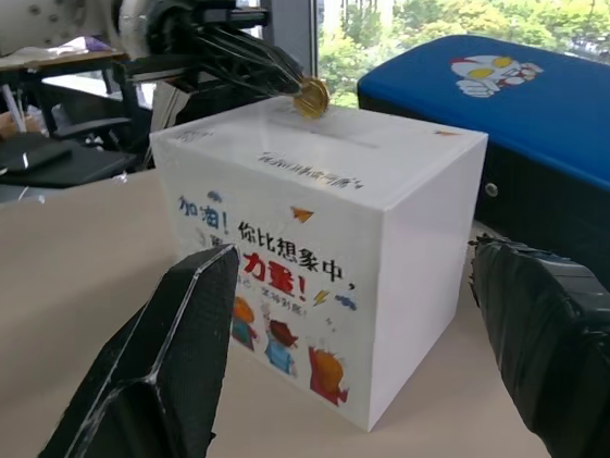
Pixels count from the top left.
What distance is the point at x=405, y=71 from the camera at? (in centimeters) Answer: approx. 44.9 centimeters
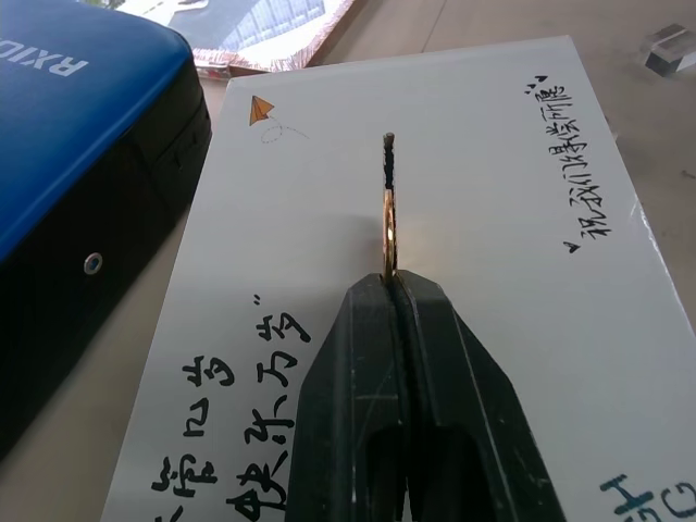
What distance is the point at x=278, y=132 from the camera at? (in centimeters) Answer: approx. 13.9 centimeters
